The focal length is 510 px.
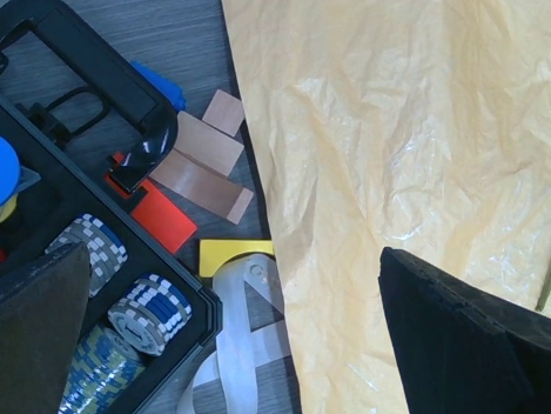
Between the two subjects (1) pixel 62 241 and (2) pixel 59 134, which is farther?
(2) pixel 59 134

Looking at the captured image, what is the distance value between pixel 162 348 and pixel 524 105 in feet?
1.051

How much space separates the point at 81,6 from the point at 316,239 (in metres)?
0.236

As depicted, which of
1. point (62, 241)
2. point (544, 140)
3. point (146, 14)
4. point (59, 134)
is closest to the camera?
point (62, 241)

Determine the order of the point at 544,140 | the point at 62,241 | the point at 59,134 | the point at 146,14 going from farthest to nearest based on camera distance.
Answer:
the point at 544,140 → the point at 146,14 → the point at 59,134 → the point at 62,241

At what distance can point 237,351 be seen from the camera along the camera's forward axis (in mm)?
339

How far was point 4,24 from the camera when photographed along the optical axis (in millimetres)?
299

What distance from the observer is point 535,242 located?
1.307 feet

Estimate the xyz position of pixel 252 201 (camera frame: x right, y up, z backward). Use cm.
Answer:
(-1.7, 0.4, -36.0)

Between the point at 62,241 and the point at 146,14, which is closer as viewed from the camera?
the point at 62,241

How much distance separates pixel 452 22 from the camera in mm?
354

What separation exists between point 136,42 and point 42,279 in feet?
0.937

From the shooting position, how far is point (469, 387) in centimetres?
9.5

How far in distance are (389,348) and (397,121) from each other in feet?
0.525

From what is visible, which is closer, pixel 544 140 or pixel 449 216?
pixel 449 216

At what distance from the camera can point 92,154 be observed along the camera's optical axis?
1.122 feet

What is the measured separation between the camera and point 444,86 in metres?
0.353

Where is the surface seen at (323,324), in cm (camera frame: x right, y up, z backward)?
(3.2, -7.8, -34.6)

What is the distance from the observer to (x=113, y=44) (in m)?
0.355

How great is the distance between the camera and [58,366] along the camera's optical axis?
122 millimetres

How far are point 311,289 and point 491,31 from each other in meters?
0.243

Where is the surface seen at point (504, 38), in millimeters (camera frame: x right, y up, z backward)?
(177, 131, -400)

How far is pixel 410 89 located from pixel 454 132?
4.4cm
